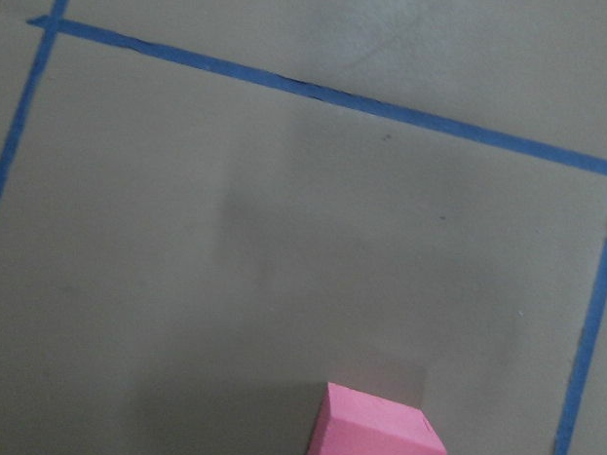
Operator: depth of point [597, 235]
In inches, please. No need to be exact. Return JSON.
Robot: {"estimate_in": 11}
Operator: the depth at point [553, 25], in inches? No need to be exact. Return JSON.
Robot: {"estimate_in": 12}
Operator: So how far is point [357, 175] from point [553, 25], in inches? No need to be exact. Return JSON.
Robot: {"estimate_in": 7}
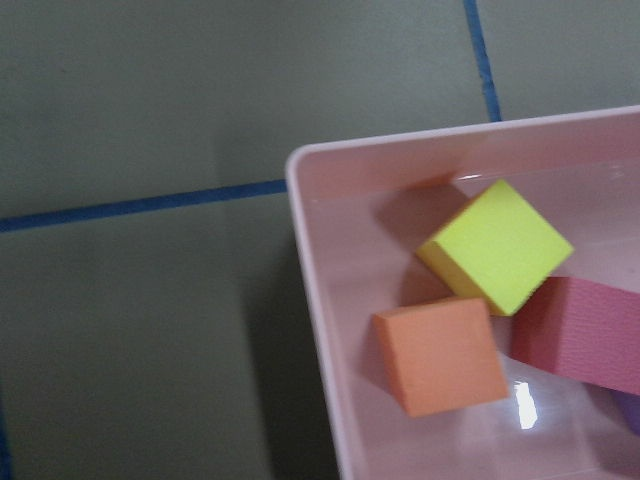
Operator: depth of point [120, 463]
In inches, please. No need to be exact. Return JSON.
Robot: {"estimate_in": 13}
Operator: the depth at point [246, 302], in inches? No need to be exact. Return JSON.
Robot: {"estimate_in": 14}
Operator: So how far is point [347, 181] from point [631, 451], in inches? No need to be exact. Return JSON.
Robot: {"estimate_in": 11}
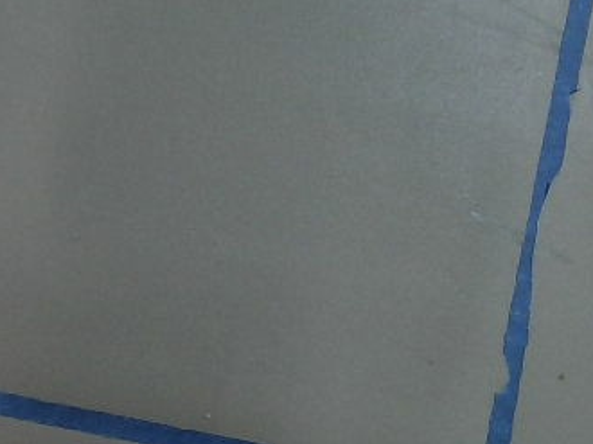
Operator: depth of point [214, 254]
In inches, please. No need to be exact. Return JSON.
Robot: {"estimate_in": 14}
Operator: the depth at point [466, 319], in inches? No need to be exact. Return JSON.
Robot: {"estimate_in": 14}
Operator: So how far is point [451, 130] from point [239, 322], in inches? No need to be exact. Return JSON.
Robot: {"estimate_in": 5}
